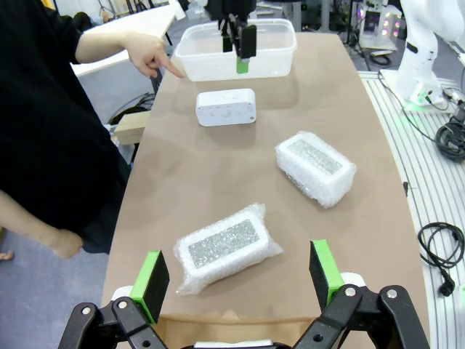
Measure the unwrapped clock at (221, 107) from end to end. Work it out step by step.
Actual span ≈ 13.5 cm
Endpoints: (195, 110), (255, 105)
Apparent span = √((255 − 195)² + (110 − 105)²) = 60 px
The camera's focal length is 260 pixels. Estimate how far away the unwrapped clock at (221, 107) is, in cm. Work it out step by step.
Distance from the camera = focal length × actual span / apparent span = 260 × 13.5 / 60 = 58.5 cm
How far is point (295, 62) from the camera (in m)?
0.736
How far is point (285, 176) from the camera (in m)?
0.524
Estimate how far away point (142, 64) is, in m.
0.523
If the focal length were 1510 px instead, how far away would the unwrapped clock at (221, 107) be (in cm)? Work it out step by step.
Distance from the camera = focal length × actual span / apparent span = 1510 × 13.5 / 60 = 339.8 cm
